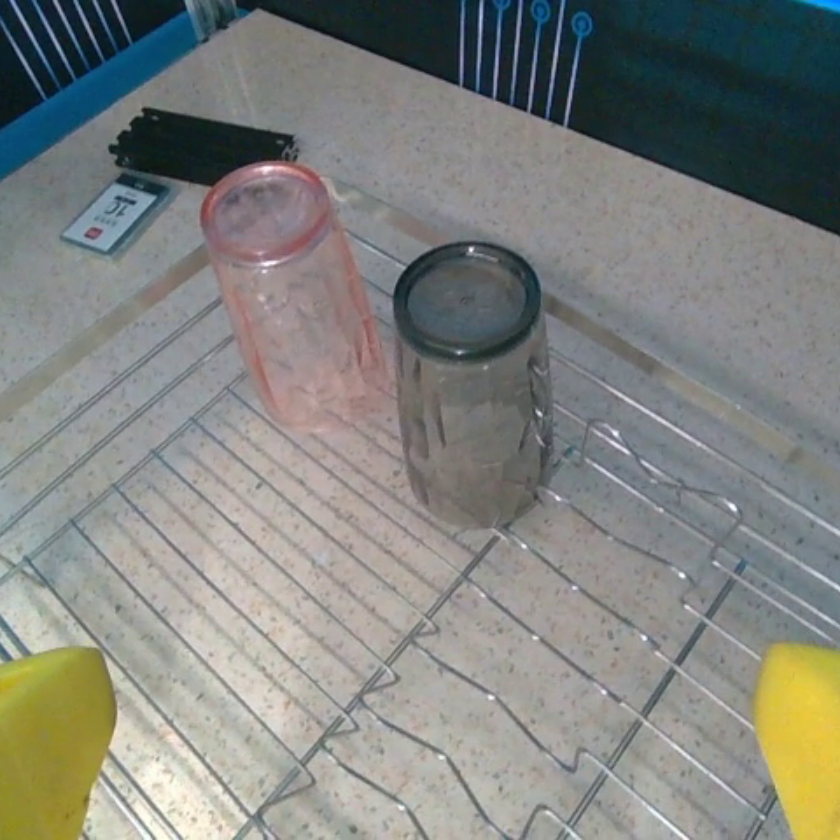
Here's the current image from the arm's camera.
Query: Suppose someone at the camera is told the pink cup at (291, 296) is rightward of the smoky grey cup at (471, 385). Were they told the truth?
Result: no
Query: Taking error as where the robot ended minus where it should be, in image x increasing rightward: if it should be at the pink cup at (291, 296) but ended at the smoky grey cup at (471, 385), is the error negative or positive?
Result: positive
